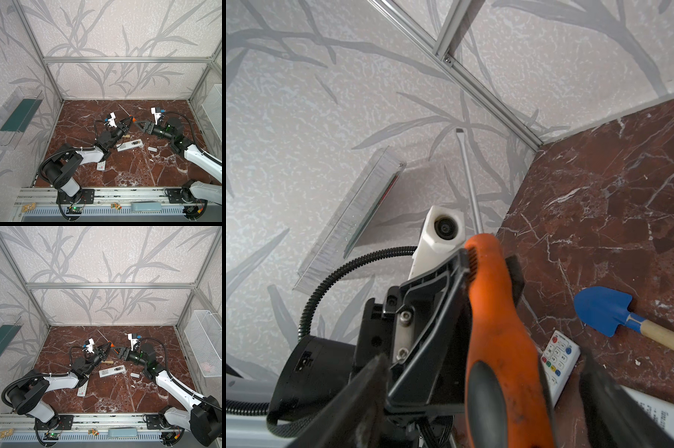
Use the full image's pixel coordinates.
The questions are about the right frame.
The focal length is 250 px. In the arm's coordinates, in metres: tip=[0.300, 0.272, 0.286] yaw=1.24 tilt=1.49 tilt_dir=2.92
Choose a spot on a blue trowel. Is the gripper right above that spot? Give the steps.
Blue trowel: pixel (603, 310)
Going straight down, the gripper lands at: (476, 370)
Offset right in the picture ≈ -0.044 m, ignoring height (the point only appears right of the landing spot because of the viewpoint)
Offset up in the picture ≈ 0.181 m
Picture right, in the arm's axes = (cos(yaw), sin(yaw)) = (cos(1.24), sin(1.24)) = (0.325, 0.946)
Picture up, in the arm's axes = (-sin(yaw), cos(yaw)) = (-0.946, 0.325)
Move = offset right * picture right + offset up * picture up = -0.044 * (0.325, 0.946) + 0.181 * (-0.946, 0.325) = (-0.186, 0.017) m
Target = tip + move = (0.300, 0.272) + (-0.186, 0.017) = (0.114, 0.289) m
Length of the move = sqrt((-0.186)^2 + 0.017^2) = 0.187 m
Lined up (within 0.02 m)? 0.187 >= 0.02, so no
